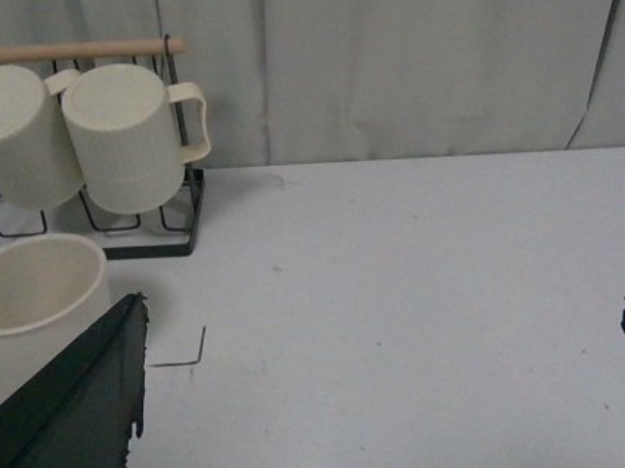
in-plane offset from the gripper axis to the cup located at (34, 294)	Left 21.0 centimeters; down 22.0 centimeters.
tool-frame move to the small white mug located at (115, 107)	Left 15.5 centimeters; down 10.9 centimeters; forward 31.8 centimeters.
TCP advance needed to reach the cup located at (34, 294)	24.0 centimeters.
